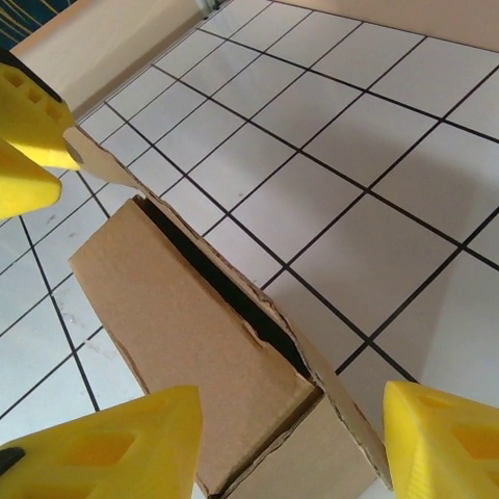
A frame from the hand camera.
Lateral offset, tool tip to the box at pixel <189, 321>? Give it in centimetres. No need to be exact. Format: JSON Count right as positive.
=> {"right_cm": -4}
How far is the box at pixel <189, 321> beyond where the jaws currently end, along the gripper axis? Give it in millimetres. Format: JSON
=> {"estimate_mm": 64}
